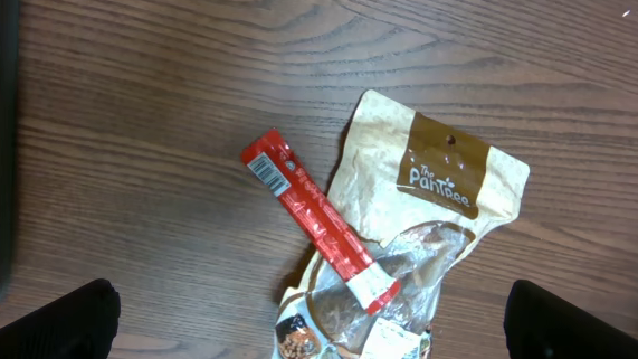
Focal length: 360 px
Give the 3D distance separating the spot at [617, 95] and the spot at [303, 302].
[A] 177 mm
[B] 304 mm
[B]

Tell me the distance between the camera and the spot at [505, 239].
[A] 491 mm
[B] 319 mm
[B]

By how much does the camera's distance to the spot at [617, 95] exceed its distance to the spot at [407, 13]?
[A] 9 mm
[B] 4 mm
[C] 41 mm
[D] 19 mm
[C]

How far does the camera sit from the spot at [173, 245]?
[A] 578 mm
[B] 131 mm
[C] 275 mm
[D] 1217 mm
[C]

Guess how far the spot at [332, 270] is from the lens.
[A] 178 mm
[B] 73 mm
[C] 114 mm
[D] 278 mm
[D]

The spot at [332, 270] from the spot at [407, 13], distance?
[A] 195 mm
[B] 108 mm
[A]

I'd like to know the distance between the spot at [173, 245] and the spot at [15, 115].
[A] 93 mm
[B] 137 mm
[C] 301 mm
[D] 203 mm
[B]

